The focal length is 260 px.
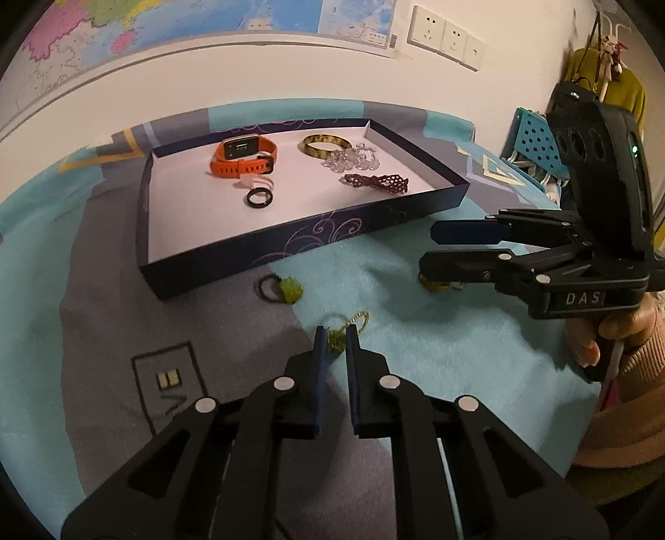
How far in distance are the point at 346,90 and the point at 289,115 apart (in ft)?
0.382

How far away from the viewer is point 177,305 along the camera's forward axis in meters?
0.133

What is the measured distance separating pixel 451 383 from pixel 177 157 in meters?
0.323

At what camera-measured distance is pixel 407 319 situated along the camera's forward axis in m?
0.153

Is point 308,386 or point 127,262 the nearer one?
point 308,386

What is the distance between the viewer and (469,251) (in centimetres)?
12.4

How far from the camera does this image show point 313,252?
178mm

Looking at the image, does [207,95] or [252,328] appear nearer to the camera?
[252,328]

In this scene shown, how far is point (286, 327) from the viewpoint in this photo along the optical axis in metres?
0.138

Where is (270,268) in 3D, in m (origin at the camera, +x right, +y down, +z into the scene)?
(-0.041, 0.000, 0.163)

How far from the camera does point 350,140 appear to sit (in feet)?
1.070

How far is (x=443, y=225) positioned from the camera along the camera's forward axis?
17.6cm

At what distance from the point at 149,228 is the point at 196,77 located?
23.3 centimetres

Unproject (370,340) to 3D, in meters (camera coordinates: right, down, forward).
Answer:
(0.021, 0.041, 0.140)

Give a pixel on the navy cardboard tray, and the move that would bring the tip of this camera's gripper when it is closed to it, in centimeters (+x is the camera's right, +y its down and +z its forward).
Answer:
(291, 245), offset (-2.7, -4.9, 3.4)

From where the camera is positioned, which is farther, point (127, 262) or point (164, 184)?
point (164, 184)

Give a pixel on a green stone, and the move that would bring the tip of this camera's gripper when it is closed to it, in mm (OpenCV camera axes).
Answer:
(338, 337), offset (2, 3, 7)

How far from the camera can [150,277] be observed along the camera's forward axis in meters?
0.116

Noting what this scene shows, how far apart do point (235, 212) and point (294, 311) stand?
101 millimetres
